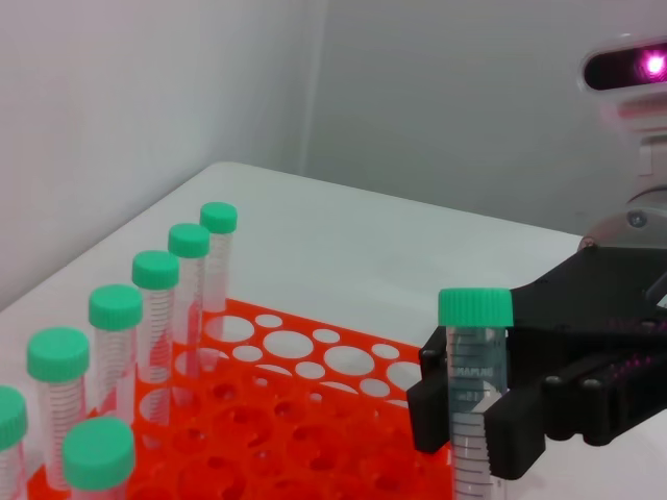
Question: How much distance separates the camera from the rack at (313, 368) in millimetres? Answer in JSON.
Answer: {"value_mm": 396}

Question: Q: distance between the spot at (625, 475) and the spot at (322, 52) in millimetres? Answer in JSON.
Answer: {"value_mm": 775}

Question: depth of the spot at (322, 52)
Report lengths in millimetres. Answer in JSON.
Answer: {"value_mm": 1003}

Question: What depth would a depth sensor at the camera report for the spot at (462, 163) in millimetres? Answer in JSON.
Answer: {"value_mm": 1027}

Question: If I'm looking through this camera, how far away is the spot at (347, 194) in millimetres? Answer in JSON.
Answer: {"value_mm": 760}

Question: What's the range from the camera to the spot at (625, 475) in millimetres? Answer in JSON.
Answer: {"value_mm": 410}

